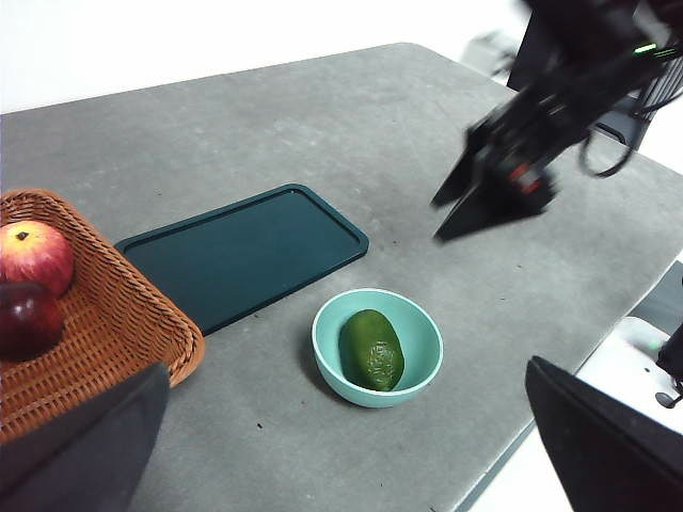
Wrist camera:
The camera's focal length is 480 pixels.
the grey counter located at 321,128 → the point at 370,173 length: 145 millimetres
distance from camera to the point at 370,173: 750 millimetres
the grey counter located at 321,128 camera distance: 830 millimetres
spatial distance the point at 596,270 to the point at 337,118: 487 millimetres
